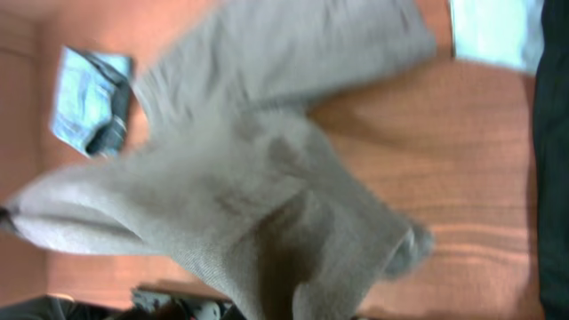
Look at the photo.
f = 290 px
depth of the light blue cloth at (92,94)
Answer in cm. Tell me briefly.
Roughly 62.9 centimetres from the viewpoint.
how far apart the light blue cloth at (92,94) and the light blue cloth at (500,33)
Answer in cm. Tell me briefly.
Around 73.3 centimetres.
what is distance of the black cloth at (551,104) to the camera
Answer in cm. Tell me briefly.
About 30.4 centimetres from the camera.
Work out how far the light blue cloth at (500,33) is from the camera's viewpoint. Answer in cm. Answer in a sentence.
It's about 33.1 centimetres away.
